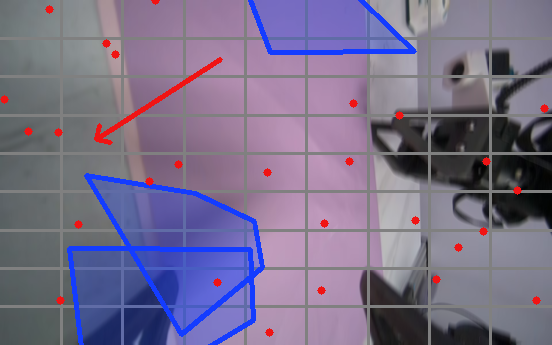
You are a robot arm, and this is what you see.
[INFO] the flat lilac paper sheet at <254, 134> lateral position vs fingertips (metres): 0.010 to the left
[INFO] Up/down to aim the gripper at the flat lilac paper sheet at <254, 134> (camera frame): up
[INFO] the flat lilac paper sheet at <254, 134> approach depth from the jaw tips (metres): 0.067
